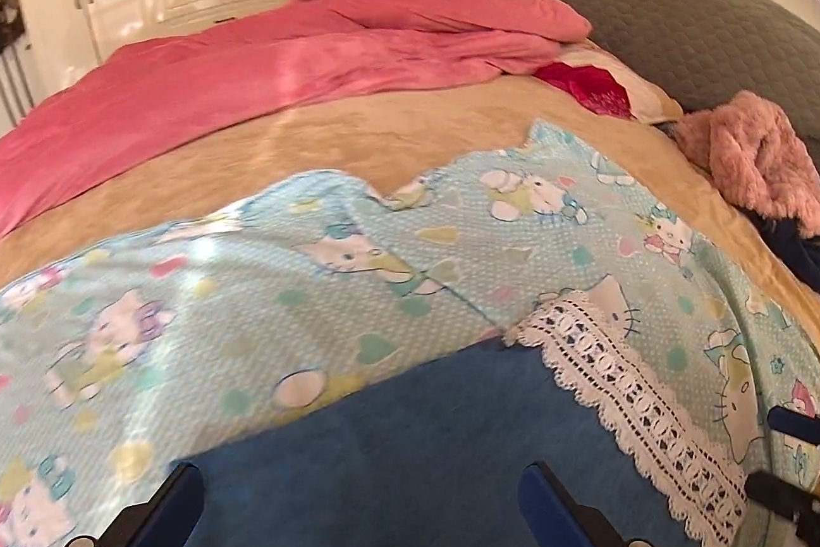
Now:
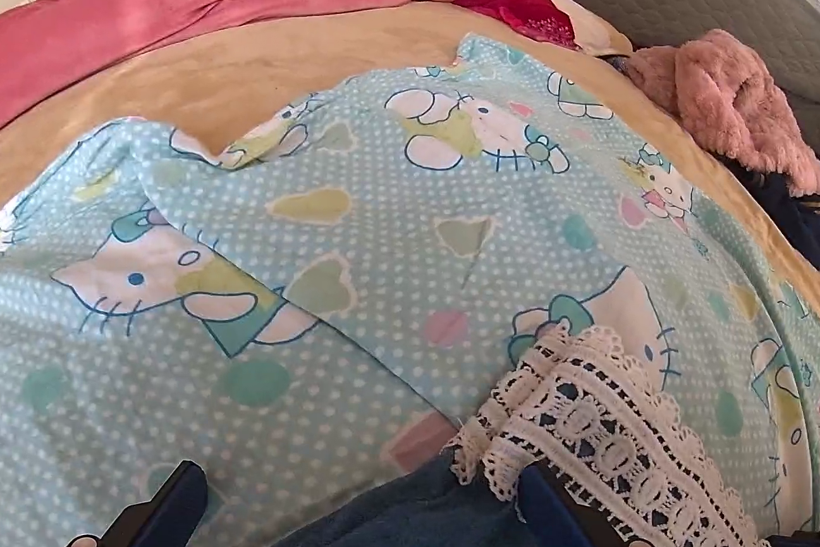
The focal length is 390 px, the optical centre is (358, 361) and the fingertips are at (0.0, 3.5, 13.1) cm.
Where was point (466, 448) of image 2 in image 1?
[509, 335]
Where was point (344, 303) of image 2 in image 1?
[456, 279]
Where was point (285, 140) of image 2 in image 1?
[422, 197]
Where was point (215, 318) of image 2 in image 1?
[391, 280]
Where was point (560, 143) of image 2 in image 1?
[586, 205]
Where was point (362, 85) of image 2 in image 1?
[464, 164]
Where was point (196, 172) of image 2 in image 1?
[376, 209]
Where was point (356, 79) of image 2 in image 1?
[460, 159]
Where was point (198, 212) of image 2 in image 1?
[378, 230]
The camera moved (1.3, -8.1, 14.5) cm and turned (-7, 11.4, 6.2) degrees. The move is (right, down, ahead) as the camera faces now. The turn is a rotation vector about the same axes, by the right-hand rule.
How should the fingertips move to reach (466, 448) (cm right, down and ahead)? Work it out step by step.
In image 1: (509, 335)
Lens distortion: small
Without the rotation = (509, 335) rotated by (7, -11.4, -6.2) degrees = (421, 278)
Disparity in y = 278 − 448 = -170 px
Pixels from centre = 278 − 361 = -83 px
Depth = (focal length × move down − pixels from centre × move ahead) / disparity = (390 × (-8.1) − (-83) × 14.5) / (-170) = (-3159 − (-1203.5)) / (-170) = -1955.5 / (-170) = 11.5 cm
Right of the camera ≈ 3.3 cm
Down from the camera ≈ 2.7 cm
From the fingertips = (right, down, depth) − fingertips = (3.3, 2.7, 11.5) − (0.0, 3.5, 13.1) = (3.3, -0.8, -1.6) cm
Between the fingers? maybe
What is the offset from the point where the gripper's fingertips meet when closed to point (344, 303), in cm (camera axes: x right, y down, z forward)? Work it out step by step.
In image 1: (456, 279)
Lens distortion: too large to triangulate
Depth ≈ 14.3 cm
Right of the camera = (x − centre x) × depth / focal length = (344 − 358) × 14.3 / 390 = -0.5 cm
Down from the camera = (y − centre y) × depth / focal length = (303 − 361) × 14.3 / 390 = -2.1 cm
From the fingertips = (right, down, depth) − fingertips = (-0.5, -2.1, 14.3) − (0.0, 3.5, 13.1) = (-0.5, -5.6, 1.2) cm
Between the fingers? no
